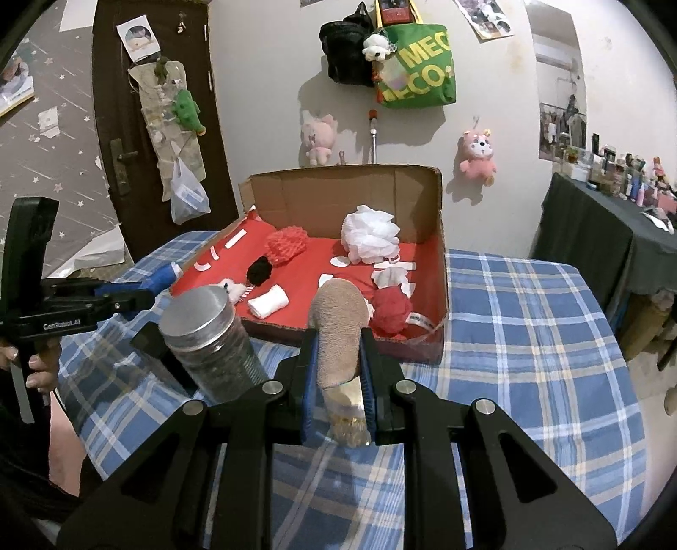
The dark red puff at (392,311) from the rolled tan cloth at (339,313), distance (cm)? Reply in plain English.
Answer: The estimated distance from the rolled tan cloth at (339,313) to the dark red puff at (392,311) is 16.8 centimetres.
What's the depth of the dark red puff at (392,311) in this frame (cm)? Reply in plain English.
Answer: From where the picture was taken, the dark red puff at (392,311) is about 27.1 centimetres away.
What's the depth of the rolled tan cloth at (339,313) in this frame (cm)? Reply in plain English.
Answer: The distance from the camera to the rolled tan cloth at (339,313) is 11.5 centimetres.
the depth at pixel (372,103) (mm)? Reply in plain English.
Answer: In this image, the depth of pixel (372,103) is roughly 1036 millimetres.
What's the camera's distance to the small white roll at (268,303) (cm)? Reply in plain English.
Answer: The range from the camera to the small white roll at (268,303) is 32.1 centimetres.
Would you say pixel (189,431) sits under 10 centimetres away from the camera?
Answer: yes
